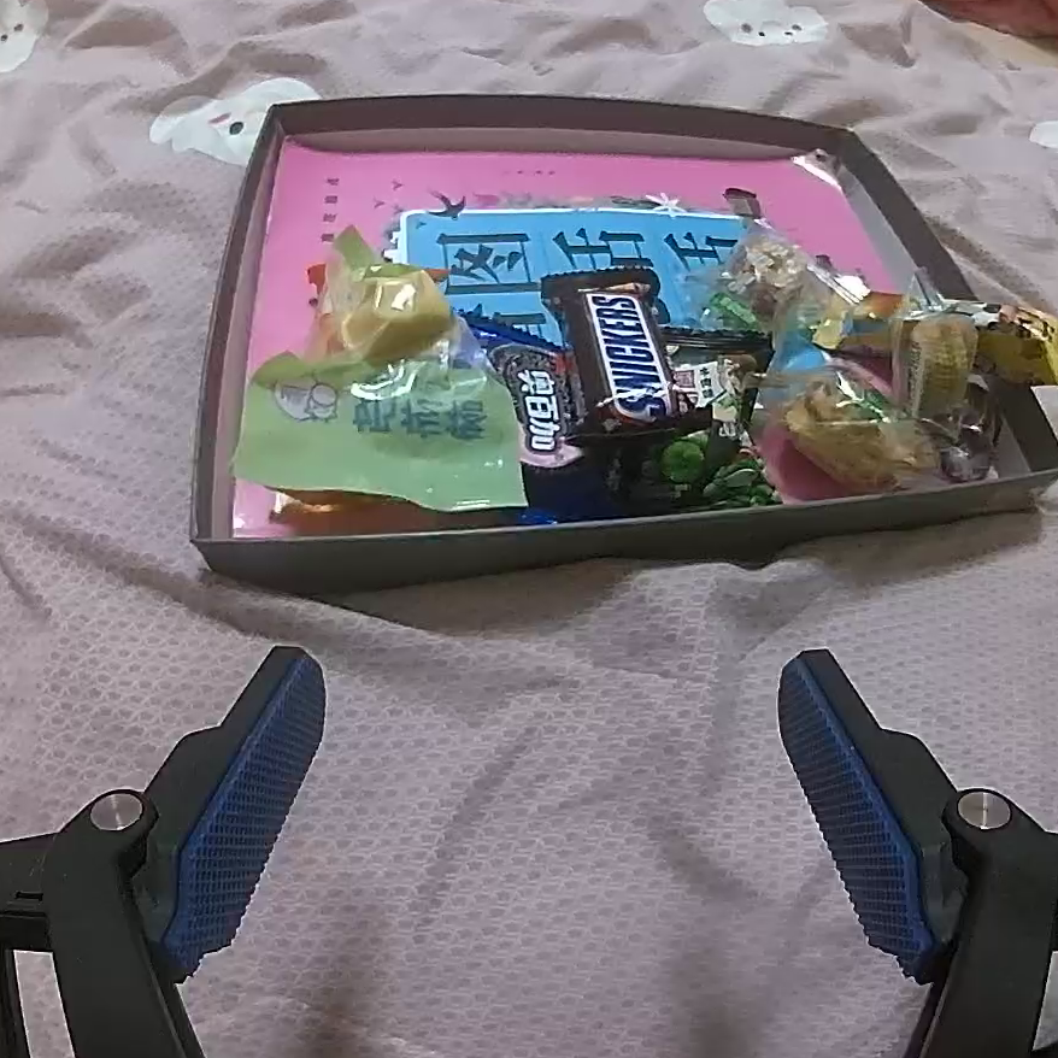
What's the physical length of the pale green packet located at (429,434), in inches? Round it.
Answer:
3 in.
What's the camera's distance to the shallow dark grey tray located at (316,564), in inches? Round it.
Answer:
8 in.
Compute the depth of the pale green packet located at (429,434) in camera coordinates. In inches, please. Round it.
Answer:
8 in.
